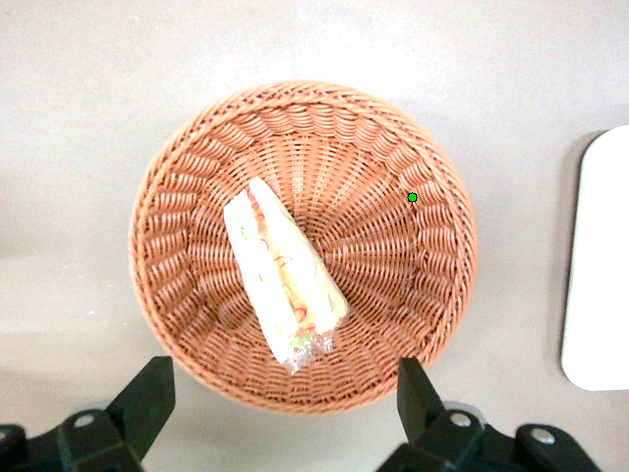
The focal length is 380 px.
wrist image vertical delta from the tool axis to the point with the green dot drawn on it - 0.061 metres up.
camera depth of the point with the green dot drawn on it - 0.344 metres.
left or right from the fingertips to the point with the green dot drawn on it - Right.
